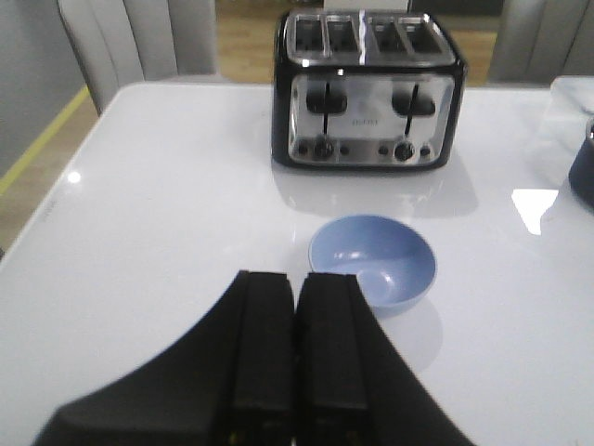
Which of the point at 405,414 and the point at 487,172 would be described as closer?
the point at 405,414

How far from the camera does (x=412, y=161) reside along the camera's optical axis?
2.169 feet

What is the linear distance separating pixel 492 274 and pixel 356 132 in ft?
0.839

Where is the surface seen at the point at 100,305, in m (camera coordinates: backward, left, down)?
(-0.499, 0.215, 0.112)

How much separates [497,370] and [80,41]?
4.484 feet

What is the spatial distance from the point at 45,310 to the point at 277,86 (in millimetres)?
379

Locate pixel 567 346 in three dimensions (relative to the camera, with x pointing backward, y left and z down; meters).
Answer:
(-0.467, -0.275, 0.146)

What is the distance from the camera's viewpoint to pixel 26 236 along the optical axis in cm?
57.7

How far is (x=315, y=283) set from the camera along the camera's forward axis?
0.361ft

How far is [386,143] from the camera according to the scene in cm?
65.2

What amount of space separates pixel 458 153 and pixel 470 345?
1.178 ft

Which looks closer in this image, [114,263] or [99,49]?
[114,263]

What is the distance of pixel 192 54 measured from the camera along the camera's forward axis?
5.320 feet

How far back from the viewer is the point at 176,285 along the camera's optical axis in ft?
1.707

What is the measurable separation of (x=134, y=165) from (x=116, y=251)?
0.181 metres

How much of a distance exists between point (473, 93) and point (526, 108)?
0.100 meters

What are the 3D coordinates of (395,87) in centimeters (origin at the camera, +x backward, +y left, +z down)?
(-59.8, -12.8, -15.0)

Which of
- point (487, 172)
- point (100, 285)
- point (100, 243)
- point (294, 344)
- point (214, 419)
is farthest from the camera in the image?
point (487, 172)

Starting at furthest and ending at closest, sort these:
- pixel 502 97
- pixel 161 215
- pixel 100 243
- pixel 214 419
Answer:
pixel 502 97
pixel 161 215
pixel 100 243
pixel 214 419

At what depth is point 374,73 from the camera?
1.920ft

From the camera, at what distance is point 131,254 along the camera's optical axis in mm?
557

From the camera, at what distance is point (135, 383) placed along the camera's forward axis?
70 millimetres

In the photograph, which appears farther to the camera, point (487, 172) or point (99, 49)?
point (99, 49)
